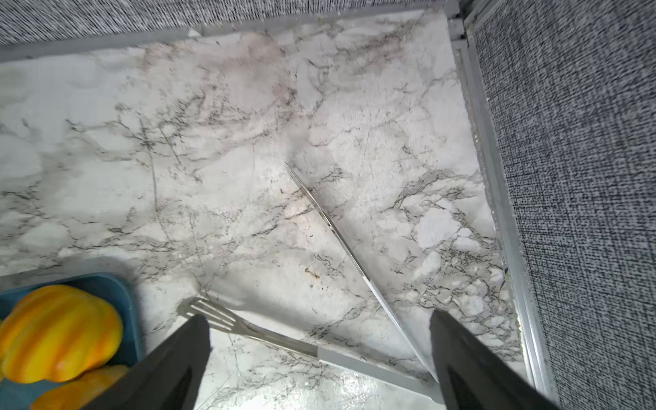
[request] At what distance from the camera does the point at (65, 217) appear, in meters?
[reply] 0.243 m, roughly.
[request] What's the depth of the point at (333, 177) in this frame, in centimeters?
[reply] Somewhere near 27.5 cm.
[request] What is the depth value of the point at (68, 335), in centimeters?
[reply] The camera is 19.7 cm from the point at (68, 335).
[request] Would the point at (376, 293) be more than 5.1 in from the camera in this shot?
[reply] Yes.
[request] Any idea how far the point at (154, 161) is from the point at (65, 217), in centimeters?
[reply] It comes to 10.3 cm.
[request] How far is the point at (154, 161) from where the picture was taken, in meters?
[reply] 0.256 m, roughly.
